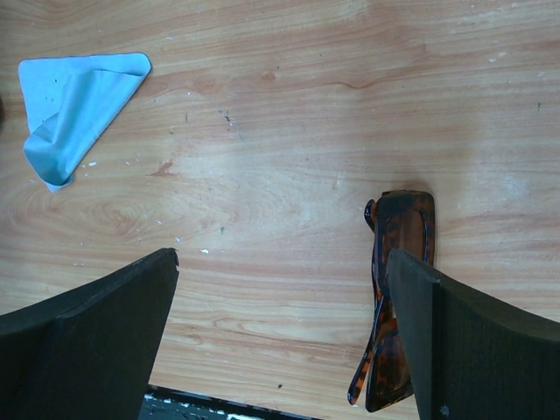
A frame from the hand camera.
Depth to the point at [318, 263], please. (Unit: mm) 265 millimeters.
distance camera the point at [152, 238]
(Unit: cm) 31.8 centimeters.
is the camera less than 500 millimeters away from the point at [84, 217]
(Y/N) Y.
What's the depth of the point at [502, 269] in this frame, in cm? 21.9 centimeters.
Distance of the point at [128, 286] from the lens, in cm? 10.9 centimeters.
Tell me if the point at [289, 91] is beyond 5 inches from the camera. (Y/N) Y.
